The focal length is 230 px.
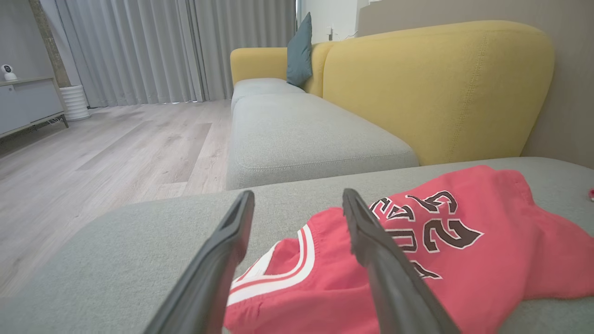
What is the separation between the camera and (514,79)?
549 mm

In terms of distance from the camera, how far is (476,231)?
0.847 ft

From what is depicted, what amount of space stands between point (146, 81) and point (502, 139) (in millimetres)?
3952

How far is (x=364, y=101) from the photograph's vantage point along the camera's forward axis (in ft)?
3.383

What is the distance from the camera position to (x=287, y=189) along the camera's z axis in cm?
40.8

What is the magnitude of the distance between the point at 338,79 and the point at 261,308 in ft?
4.402

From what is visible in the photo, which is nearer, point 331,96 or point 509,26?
point 509,26

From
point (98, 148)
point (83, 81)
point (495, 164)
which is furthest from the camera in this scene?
point (83, 81)

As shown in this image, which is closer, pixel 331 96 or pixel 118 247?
pixel 118 247

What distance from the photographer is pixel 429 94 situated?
66.6 centimetres

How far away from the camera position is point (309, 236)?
9.05 inches

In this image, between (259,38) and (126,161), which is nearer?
(126,161)

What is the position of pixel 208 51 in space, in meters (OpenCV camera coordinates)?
(-1.277, -1.795, 3.187)

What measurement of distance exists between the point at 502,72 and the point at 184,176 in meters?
1.384

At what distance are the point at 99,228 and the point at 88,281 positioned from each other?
12.7 cm

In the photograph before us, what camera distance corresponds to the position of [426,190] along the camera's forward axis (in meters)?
0.320

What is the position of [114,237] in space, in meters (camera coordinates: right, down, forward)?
(-0.260, 0.086, 0.314)

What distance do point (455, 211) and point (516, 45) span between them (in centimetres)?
55.0

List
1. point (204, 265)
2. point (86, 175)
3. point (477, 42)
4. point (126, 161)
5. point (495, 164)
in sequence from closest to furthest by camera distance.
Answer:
point (204, 265), point (495, 164), point (477, 42), point (86, 175), point (126, 161)

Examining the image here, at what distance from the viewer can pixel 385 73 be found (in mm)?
869

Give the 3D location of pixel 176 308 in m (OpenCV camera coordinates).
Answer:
(-0.029, 0.032, 0.054)

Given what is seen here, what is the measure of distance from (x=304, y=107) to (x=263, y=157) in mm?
536

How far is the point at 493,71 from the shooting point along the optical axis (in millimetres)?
537
